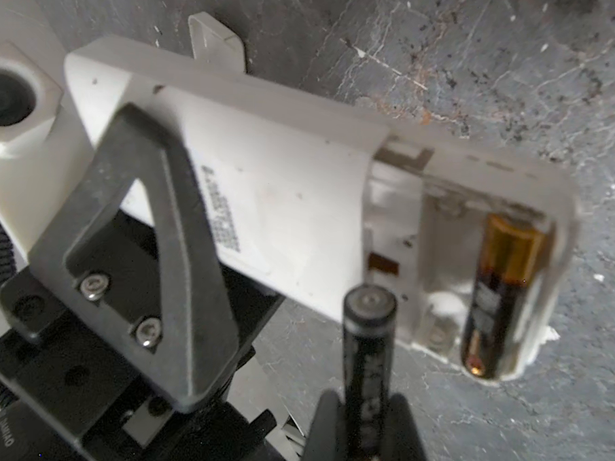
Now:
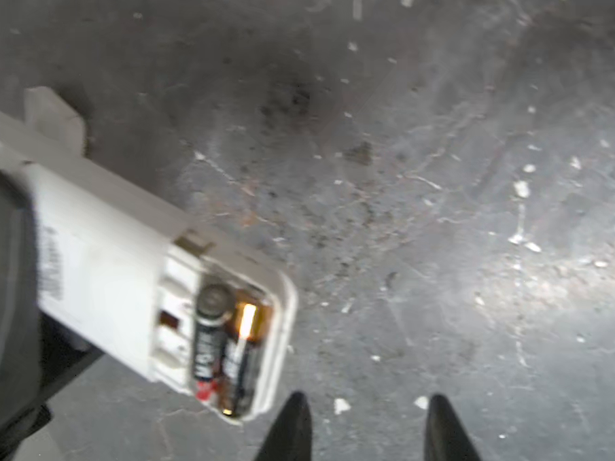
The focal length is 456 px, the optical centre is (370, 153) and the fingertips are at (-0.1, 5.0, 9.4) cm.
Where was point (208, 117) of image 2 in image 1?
[367, 0]
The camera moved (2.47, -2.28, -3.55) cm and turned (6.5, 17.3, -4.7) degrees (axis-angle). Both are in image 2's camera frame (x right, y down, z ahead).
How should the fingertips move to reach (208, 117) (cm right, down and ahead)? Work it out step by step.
Same point in image 1: (367, 0)
Lens distortion: small, but non-square pixels can throw off triangulation
Depth by eye ≈ 21.9 cm
Right of the camera = (x - centre x) × depth / focal length = (208 - 370) × 21.9 / 456 = -7.8 cm
Down from the camera = (y - centre y) × depth / focal length = (117 - 153) × 21.9 / 456 = -1.7 cm
Offset = (right, down, depth) - fingertips = (-7.8, -1.7, 21.9) - (-0.1, 5.0, 9.4) = (-7.7, -6.7, 12.5) cm
Would the fingertips close on that exact spot? no
